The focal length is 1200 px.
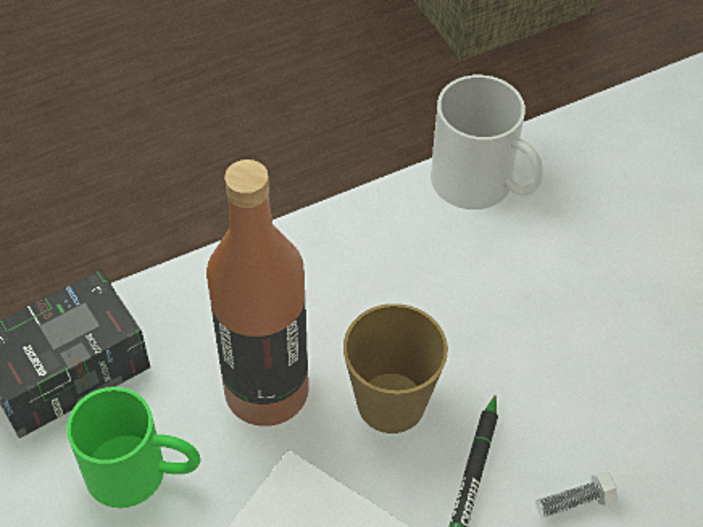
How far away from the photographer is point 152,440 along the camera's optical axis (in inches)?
38.39

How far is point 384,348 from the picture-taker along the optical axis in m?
1.065

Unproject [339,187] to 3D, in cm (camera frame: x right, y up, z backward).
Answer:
(-2.4, 15.1, -239.5)

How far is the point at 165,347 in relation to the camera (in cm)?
111.0

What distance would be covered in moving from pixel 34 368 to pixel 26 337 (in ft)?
0.106

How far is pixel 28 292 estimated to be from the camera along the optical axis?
7.363ft

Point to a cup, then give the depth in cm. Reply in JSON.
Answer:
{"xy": [394, 363], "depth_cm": 108.1}

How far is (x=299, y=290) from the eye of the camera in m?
0.928

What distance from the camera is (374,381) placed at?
1087 millimetres

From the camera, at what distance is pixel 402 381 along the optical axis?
1.087m

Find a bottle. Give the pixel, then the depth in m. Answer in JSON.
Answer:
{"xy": [258, 305], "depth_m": 0.910}

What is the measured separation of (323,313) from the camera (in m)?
1.133

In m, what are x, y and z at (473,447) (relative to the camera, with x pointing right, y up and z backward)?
(0.105, -0.158, -1.041)

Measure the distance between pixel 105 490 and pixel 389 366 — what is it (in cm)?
26.9
